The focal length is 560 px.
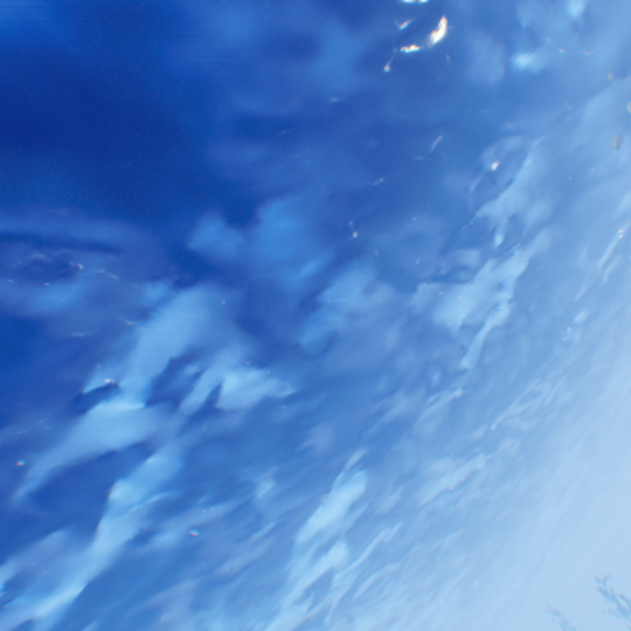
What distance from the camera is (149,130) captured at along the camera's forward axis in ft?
22.2

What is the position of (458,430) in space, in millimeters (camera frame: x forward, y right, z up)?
(19118, 5001, -3899)

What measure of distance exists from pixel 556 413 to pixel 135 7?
84.6 ft

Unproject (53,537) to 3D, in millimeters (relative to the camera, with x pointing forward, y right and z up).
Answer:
(9944, -4177, -3550)

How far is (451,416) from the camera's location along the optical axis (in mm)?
17987

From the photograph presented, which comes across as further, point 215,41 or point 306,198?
point 306,198

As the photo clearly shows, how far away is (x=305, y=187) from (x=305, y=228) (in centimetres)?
75

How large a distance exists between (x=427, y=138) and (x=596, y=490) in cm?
5263

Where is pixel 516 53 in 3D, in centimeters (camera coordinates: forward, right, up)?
(976, 378, 492)

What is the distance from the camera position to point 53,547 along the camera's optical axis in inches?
398

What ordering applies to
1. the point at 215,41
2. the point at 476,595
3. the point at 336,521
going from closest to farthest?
1. the point at 215,41
2. the point at 336,521
3. the point at 476,595

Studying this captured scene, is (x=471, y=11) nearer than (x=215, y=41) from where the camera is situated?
No

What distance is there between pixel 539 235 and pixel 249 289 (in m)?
9.07

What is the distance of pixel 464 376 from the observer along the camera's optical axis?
16.8 meters

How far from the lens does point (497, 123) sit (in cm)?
1063

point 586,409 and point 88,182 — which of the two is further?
point 586,409

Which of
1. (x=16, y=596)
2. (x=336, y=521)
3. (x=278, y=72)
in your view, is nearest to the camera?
(x=278, y=72)

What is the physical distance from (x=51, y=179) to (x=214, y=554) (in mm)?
9930

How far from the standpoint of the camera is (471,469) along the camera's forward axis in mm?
22487

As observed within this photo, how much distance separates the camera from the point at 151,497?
10898 millimetres

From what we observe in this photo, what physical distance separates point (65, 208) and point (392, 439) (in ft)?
38.2

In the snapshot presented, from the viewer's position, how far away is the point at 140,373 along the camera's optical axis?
896 centimetres

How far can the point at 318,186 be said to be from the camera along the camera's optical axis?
884 centimetres
